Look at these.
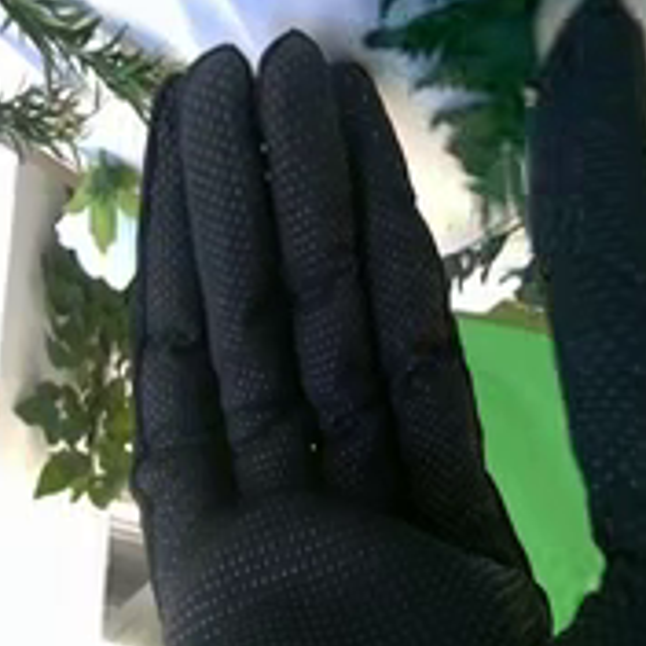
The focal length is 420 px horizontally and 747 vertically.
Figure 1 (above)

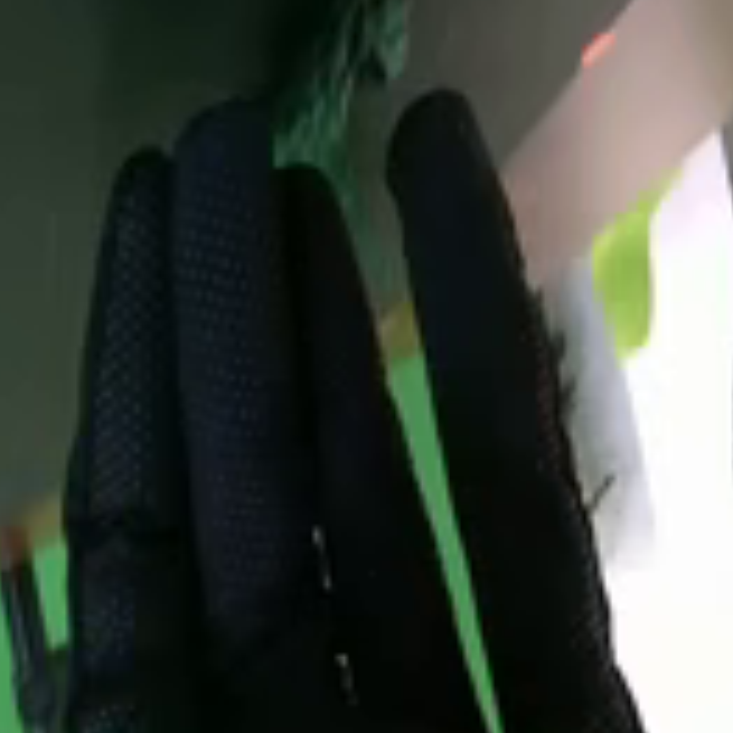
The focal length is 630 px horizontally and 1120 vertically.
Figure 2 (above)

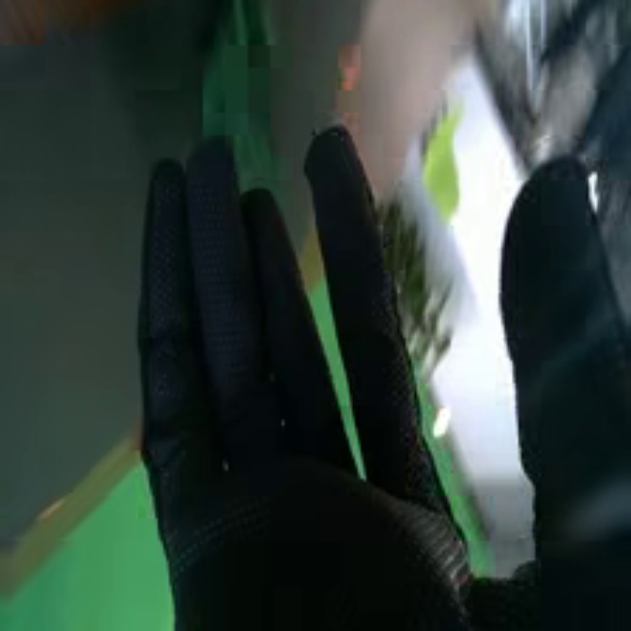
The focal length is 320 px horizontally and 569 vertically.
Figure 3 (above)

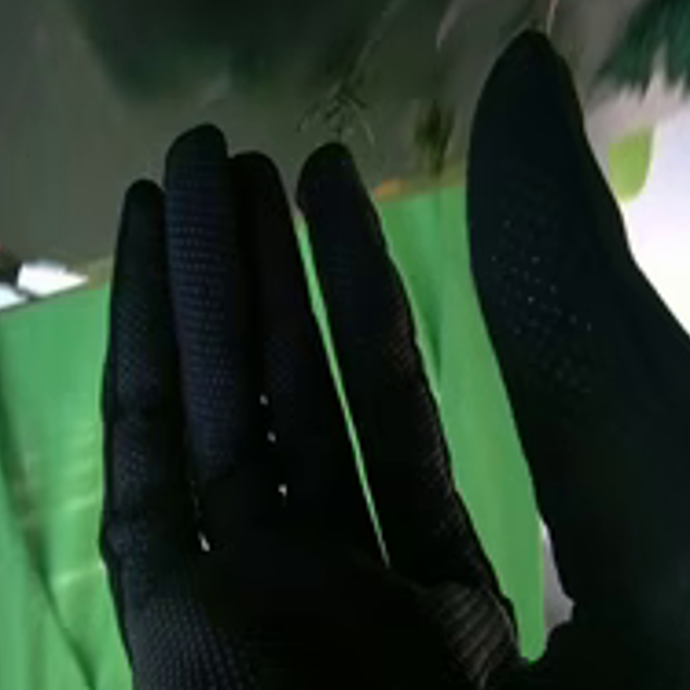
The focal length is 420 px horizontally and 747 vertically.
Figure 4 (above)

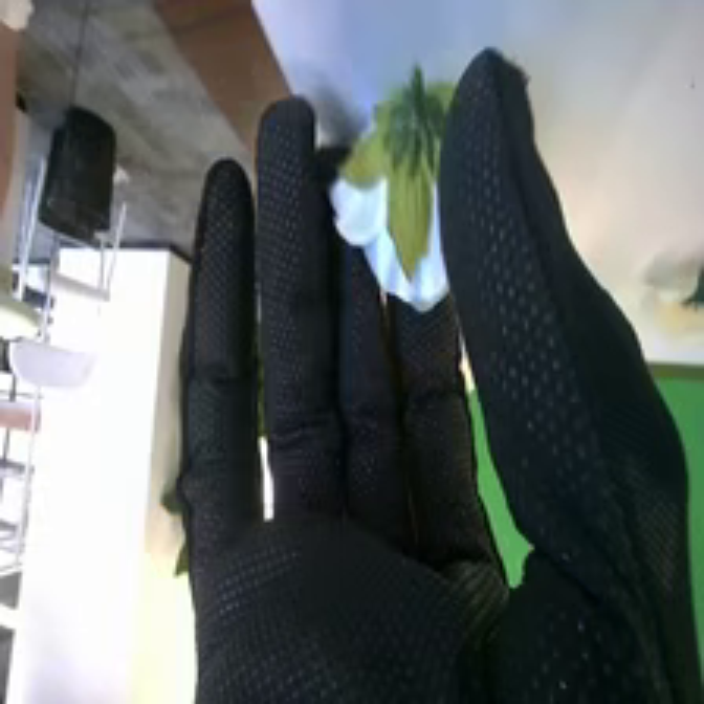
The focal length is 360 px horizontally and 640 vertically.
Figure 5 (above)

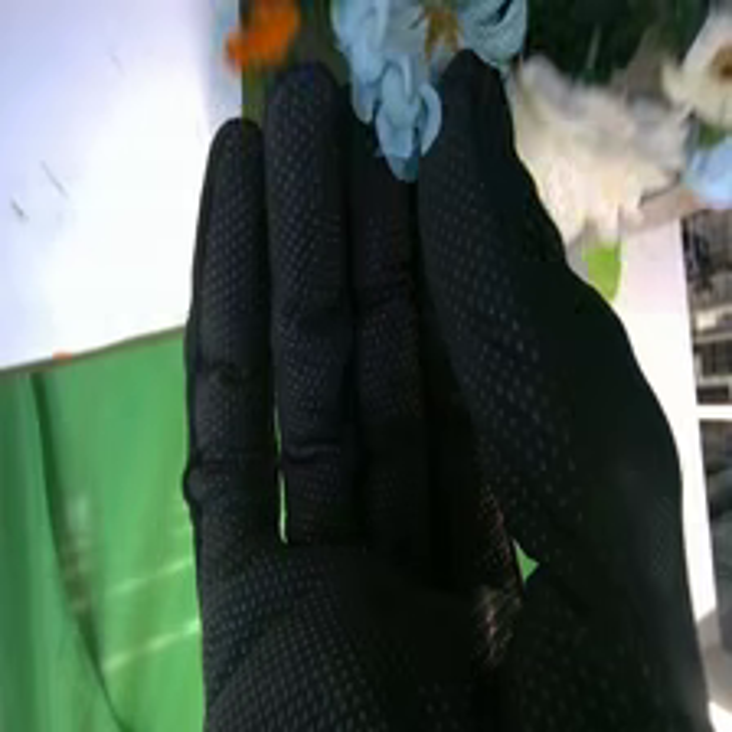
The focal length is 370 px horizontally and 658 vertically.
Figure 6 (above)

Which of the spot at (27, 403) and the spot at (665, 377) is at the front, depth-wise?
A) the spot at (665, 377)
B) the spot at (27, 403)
B)
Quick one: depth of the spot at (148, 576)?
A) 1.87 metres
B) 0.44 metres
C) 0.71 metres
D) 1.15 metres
D)
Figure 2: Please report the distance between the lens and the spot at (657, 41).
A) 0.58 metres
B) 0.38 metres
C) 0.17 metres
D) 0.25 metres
D)
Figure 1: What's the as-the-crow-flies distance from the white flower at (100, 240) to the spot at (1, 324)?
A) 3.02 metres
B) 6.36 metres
A)
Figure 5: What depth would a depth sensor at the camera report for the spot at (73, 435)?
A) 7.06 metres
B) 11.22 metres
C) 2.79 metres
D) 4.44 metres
C)
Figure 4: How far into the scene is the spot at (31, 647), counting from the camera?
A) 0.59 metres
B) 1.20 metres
B)
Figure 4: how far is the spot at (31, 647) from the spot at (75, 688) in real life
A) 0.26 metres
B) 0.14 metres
B)
